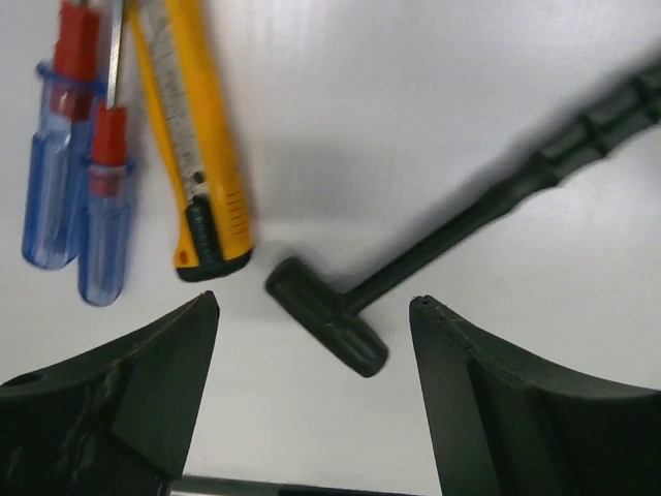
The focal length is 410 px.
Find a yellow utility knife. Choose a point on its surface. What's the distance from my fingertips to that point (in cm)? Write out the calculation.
Where the fingertips would meet: pixel (315, 304), depth ~ 14.9 cm
Yellow utility knife: pixel (196, 155), depth ~ 16.5 cm
Forward = object depth - fingertip depth = 16.5 - 14.9 = 1.6 cm
Right of the fingertips ~ -4.9 cm
Down from the fingertips ~ -5.9 cm
Total distance = sqrt(forward**2 + right**2 + down**2) = sqrt(1.6**2 + (-4.9)**2 + (-5.9)**2) = 7.8 cm
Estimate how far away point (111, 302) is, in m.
0.203
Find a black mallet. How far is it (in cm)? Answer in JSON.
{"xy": [465, 217], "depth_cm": 17.6}
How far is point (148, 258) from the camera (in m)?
0.207
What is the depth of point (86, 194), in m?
0.170
